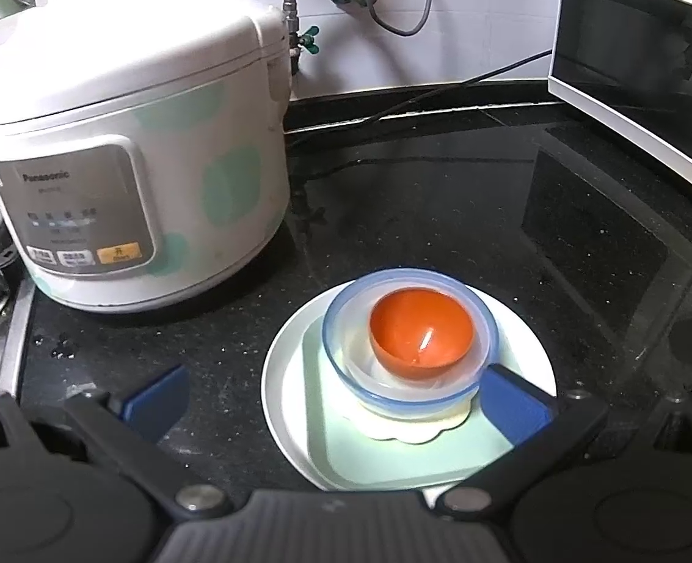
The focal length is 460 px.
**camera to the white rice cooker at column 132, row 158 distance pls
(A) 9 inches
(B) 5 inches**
A

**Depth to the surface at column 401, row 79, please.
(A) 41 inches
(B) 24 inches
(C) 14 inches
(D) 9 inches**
B

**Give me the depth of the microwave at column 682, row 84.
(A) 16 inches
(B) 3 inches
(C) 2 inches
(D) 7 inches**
A

